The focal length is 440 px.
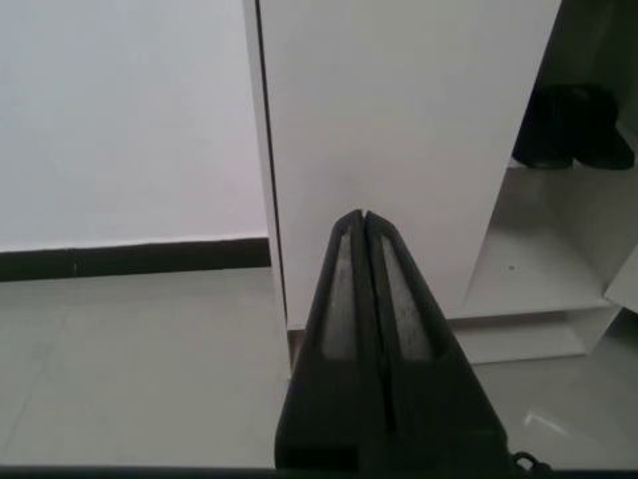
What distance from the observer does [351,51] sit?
40.7cm

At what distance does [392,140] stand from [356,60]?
9.8cm

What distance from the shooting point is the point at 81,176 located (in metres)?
0.831

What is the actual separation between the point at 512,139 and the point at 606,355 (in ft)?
1.997

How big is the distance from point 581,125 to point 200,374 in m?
0.777

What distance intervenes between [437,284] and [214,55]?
50.6 centimetres

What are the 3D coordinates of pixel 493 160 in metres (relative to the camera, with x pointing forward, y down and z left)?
(0.505, -0.093, -0.206)

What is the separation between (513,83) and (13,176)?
866 mm

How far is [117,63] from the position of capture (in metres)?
0.702

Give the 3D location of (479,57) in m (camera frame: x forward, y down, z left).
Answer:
(0.422, -0.178, -0.157)

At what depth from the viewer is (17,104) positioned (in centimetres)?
73.4

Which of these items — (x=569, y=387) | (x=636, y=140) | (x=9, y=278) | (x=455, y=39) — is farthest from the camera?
(x=9, y=278)

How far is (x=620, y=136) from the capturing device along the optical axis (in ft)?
2.054

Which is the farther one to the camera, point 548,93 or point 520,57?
point 548,93

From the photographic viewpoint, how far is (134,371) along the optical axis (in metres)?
0.821

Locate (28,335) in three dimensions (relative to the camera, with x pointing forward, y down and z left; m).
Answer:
(0.881, 0.197, 0.592)

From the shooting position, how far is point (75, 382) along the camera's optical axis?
80.8 centimetres

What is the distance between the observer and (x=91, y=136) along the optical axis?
77.9 cm

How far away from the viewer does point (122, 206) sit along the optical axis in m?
0.883

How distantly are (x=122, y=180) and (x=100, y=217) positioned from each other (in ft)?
0.366

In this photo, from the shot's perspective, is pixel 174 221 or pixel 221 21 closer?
pixel 221 21

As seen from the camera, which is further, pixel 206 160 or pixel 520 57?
pixel 206 160

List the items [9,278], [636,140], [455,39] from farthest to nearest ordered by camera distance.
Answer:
[9,278] → [636,140] → [455,39]
